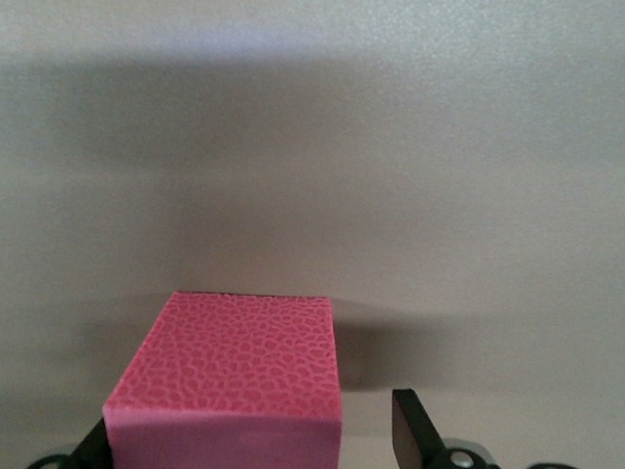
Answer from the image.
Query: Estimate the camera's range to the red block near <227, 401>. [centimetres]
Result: 11.4 centimetres.
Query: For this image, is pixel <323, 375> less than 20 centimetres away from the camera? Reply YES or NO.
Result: YES.
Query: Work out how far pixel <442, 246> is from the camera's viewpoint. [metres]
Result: 0.154 metres.
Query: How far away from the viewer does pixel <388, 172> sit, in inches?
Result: 5.7 inches.
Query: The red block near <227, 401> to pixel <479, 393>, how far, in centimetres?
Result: 11.4 centimetres.
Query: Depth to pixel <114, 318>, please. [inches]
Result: 6.6 inches.
